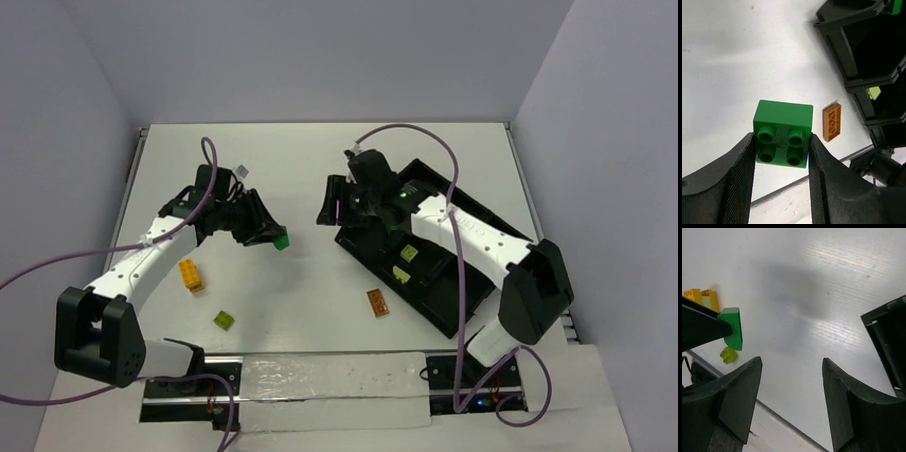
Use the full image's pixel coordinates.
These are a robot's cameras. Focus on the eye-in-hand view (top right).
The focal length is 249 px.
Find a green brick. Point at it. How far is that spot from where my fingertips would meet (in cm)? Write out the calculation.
Where the fingertips would meet: pixel (782, 137), depth ≈ 14.9 cm
Green brick: pixel (783, 133), depth ≈ 13.4 cm
Forward = object depth - fingertip depth = 13.4 - 14.9 = -1.5 cm
Right of the fingertips ≈ 0.1 cm
Down from the fingertips ≈ -0.4 cm
Total distance = √(forward² + right² + down²) = √((-1.5)² + 0.1² + (-0.4)²) = 1.6 cm
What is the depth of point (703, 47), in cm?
23.2
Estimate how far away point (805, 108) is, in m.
0.138
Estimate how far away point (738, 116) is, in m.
0.293
